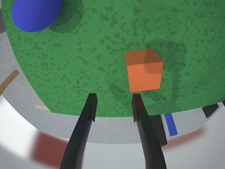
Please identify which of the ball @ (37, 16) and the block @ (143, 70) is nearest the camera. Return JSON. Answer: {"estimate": "ball"}
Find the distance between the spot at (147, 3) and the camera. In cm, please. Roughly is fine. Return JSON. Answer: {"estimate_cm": 9}
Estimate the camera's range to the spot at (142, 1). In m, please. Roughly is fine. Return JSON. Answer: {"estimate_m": 0.09}
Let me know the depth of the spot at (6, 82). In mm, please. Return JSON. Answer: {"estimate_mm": 881}
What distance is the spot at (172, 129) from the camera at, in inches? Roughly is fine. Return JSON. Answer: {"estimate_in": 35}
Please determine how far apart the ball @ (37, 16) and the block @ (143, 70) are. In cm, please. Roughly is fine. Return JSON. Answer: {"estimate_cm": 13}
